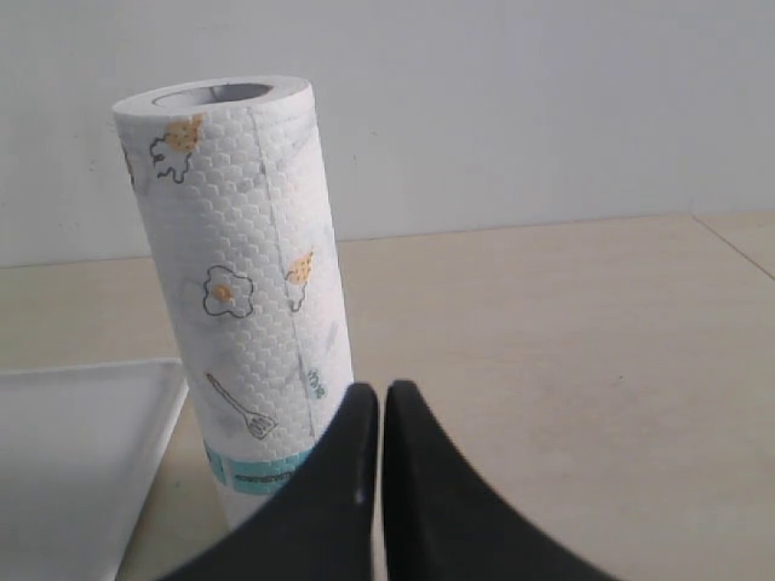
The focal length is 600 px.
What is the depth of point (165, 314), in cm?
58.8
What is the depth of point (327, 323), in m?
0.276
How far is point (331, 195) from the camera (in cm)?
68.6
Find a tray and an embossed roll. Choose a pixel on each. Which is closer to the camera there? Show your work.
Tray: at (85, 430), depth ≈ 43.6 cm
Embossed roll: at (224, 156), depth ≈ 22.2 cm
Depths: 22.2 < 43.6
Closer to the camera: embossed roll
